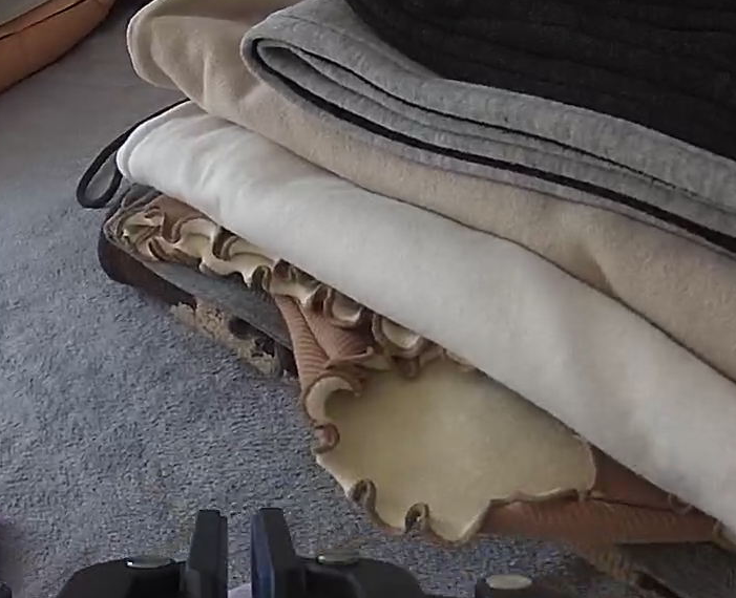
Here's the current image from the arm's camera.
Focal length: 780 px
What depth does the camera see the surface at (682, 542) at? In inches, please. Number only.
7.9
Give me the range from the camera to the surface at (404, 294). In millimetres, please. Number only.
227
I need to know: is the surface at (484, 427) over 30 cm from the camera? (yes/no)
No
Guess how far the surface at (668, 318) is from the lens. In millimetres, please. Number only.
187
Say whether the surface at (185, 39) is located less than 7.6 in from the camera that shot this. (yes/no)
No
